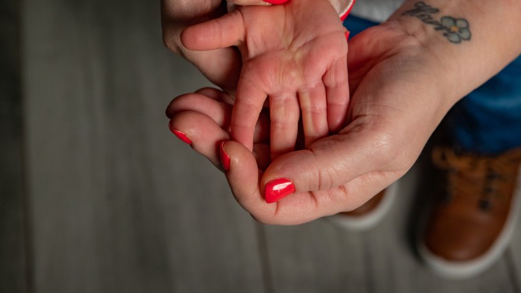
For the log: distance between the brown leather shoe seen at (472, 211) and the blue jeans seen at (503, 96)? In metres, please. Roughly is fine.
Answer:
0.15 m.
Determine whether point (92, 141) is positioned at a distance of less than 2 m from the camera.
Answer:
Yes.
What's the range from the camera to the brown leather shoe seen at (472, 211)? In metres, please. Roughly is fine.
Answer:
0.85 m.
